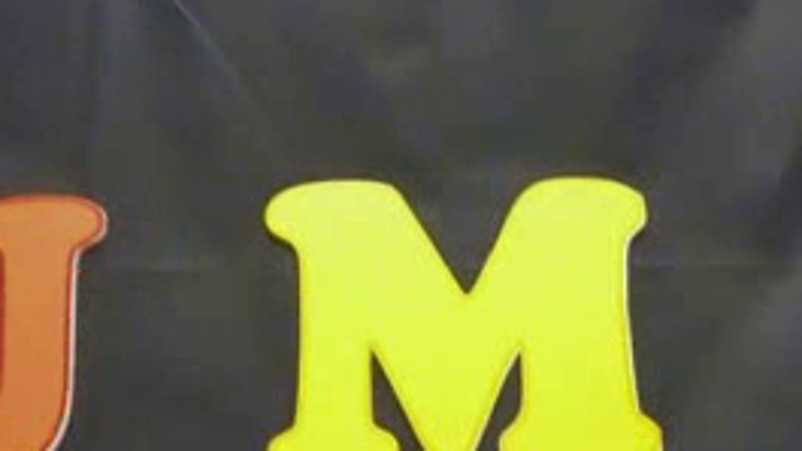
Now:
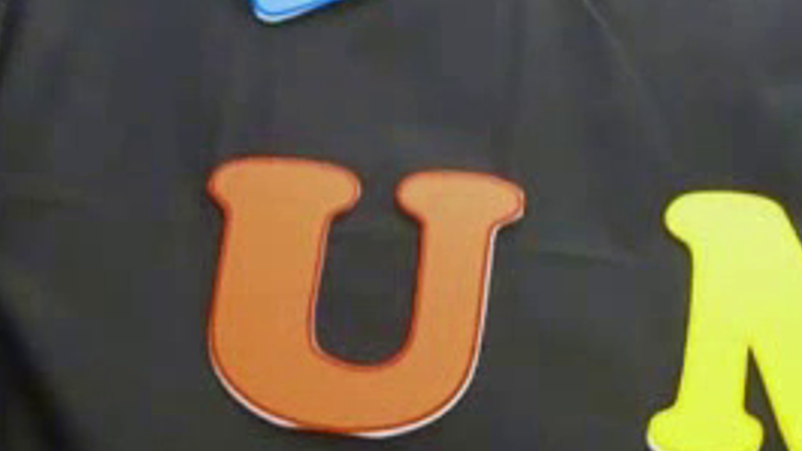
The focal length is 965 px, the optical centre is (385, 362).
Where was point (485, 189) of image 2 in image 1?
[64, 210]
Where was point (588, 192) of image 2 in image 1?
[179, 199]
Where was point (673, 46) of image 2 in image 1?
[267, 27]
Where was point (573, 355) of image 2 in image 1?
[176, 381]
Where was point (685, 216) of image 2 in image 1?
[288, 213]
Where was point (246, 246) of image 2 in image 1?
out of view
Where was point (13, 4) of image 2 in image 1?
out of view
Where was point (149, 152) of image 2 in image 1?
out of view
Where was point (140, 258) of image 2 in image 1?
out of view
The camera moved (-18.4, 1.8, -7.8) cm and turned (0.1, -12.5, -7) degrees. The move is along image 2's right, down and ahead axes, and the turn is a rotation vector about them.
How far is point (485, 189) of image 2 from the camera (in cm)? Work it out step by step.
In image 1: (64, 210)
Lens distortion: too large to triangulate
Depth ~ 94.2 cm
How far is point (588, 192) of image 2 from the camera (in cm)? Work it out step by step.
In image 1: (179, 199)
Lens distortion: too large to triangulate
Depth ~ 93.1 cm
